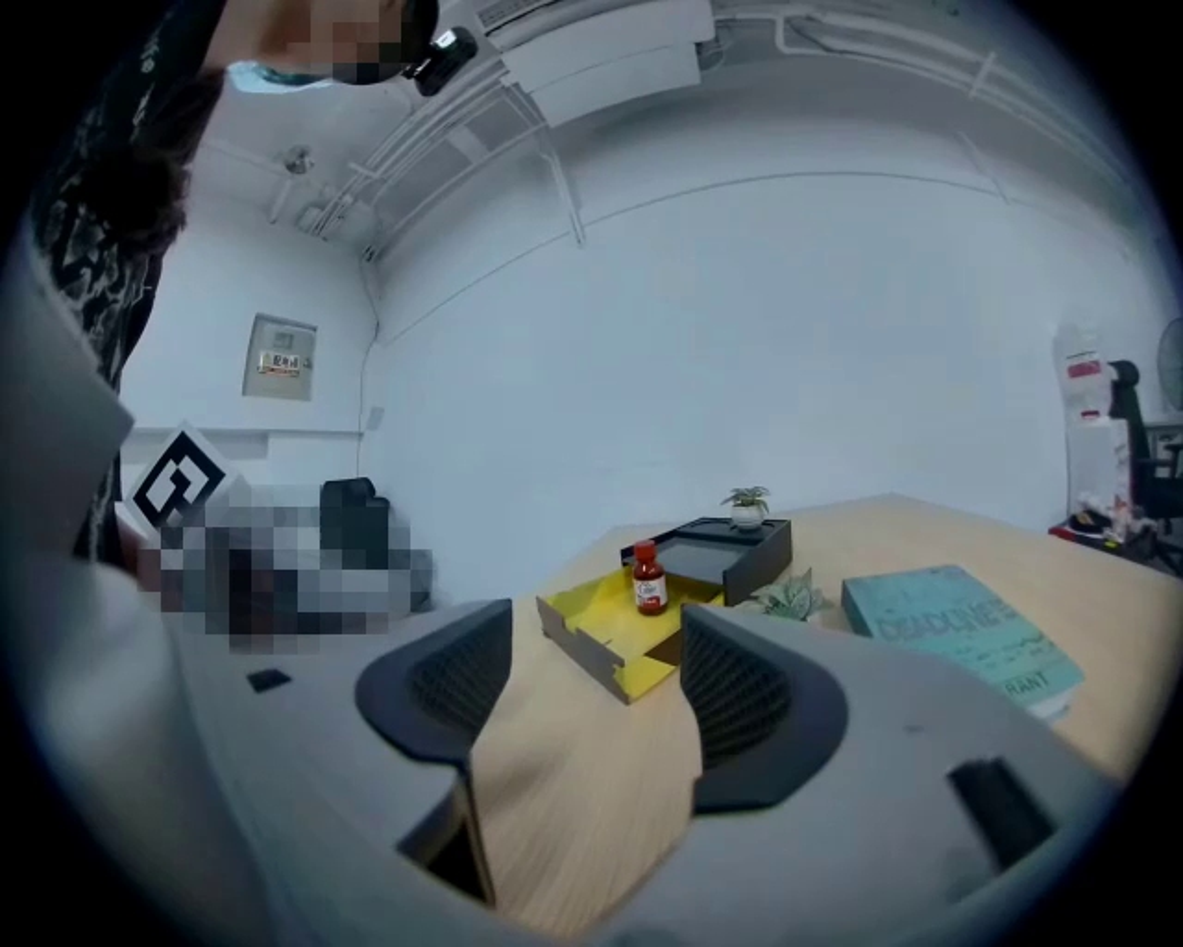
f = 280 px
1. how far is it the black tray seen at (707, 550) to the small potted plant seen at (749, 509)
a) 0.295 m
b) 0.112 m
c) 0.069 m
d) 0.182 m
b) 0.112 m
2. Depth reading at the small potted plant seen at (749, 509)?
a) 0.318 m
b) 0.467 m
b) 0.467 m
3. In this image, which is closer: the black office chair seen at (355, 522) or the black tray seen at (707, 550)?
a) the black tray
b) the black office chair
a) the black tray
